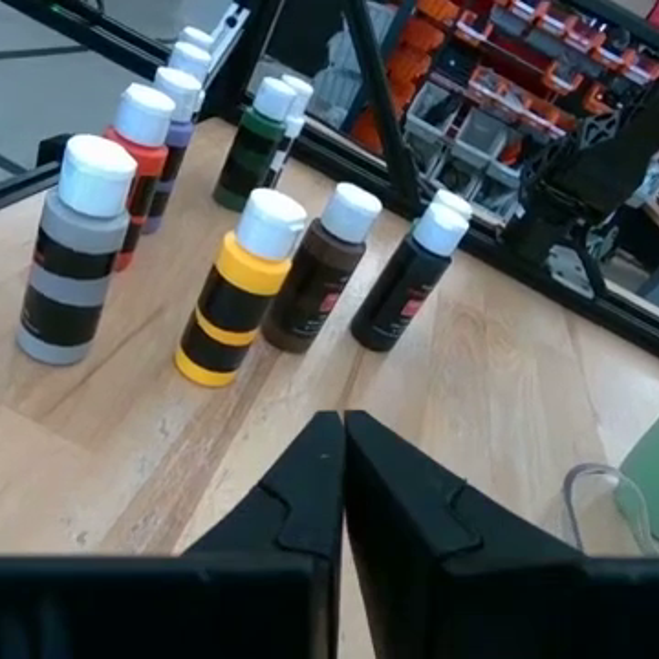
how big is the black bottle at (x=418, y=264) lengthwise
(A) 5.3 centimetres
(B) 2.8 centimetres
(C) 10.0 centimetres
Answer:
C
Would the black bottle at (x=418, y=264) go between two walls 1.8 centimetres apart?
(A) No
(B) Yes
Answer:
A
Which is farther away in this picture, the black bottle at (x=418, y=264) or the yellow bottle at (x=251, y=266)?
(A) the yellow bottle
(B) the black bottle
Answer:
B
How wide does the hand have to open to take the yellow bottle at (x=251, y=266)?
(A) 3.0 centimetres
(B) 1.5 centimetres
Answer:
A
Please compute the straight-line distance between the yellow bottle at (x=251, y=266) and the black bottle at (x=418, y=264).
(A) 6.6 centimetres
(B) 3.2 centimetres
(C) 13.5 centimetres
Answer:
C
